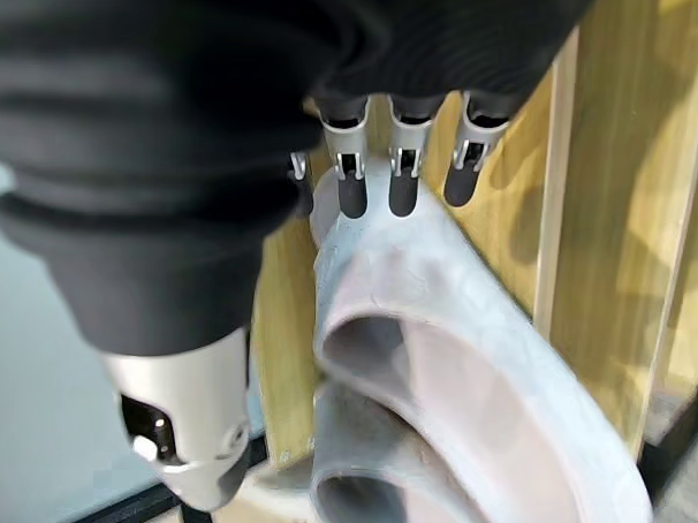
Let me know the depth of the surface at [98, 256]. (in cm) 4.6 cm
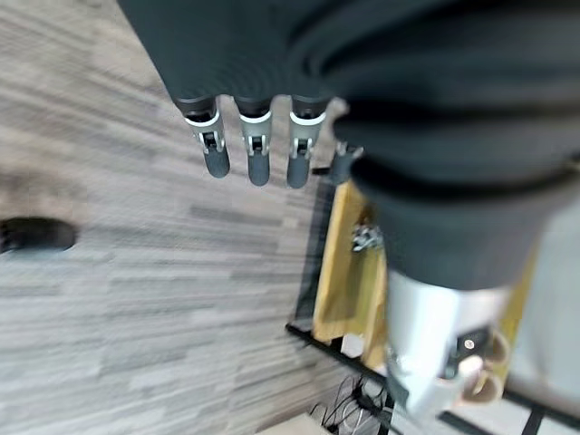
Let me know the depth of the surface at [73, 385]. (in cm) 57.6 cm
